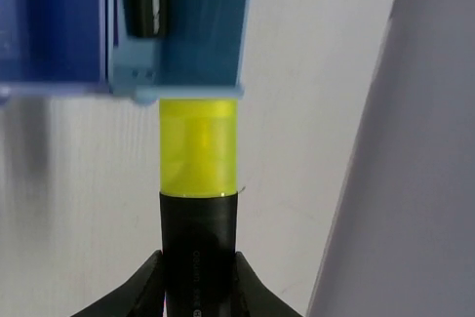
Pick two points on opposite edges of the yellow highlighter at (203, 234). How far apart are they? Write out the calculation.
Physical size ≈ 2.6 cm
Edges: (162, 234), (235, 234)
Apparent size = 235 - 162 = 73 px
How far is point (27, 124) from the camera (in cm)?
21.0
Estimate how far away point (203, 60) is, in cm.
21.7
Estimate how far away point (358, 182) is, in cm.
48.6
